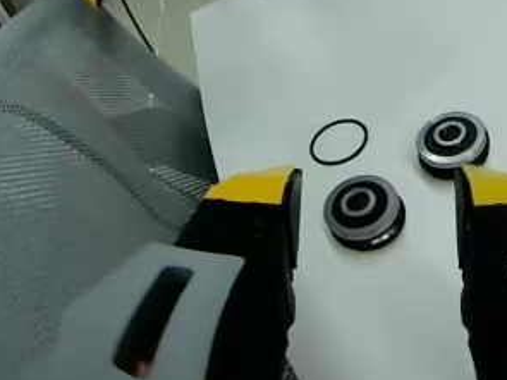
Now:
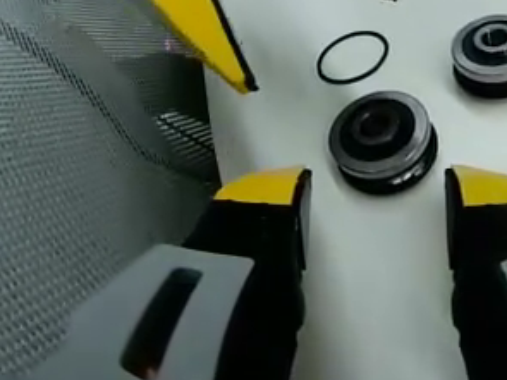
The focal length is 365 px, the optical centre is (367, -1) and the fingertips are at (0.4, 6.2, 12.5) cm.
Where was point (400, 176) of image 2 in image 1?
[378, 237]
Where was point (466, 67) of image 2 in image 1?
[427, 158]
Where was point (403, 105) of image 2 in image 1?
[378, 187]
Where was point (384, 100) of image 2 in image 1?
[364, 183]
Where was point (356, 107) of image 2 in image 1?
[343, 188]
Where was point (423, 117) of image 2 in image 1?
[394, 196]
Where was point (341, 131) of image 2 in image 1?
[332, 206]
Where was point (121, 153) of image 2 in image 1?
[138, 216]
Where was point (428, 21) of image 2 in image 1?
[401, 108]
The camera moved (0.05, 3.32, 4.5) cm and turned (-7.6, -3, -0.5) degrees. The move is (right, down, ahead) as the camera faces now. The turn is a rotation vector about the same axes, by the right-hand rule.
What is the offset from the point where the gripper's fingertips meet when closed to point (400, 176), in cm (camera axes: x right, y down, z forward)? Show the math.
In image 1: (378, 237)
Lens distortion: too large to triangulate
Depth by eye ~ 12.2 cm
Right of the camera ~ 1.2 cm
Down from the camera ~ 6.4 cm
Offset = (right, down, depth) - fingertips = (1.2, 6.4, 12.2) - (0.4, 6.2, 12.5) = (0.8, 0.2, -0.3) cm
Between the fingers? yes
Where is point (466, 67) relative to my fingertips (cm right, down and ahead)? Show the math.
In image 1: (427, 158)
Lens distortion: too large to triangulate
Depth by eye ~ 15.0 cm
Right of the camera ~ 4.2 cm
Down from the camera ~ 2.9 cm
Offset = (right, down, depth) - fingertips = (4.2, 2.9, 15.0) - (0.4, 6.2, 12.5) = (3.8, -3.3, 2.5) cm
Between the fingers? no
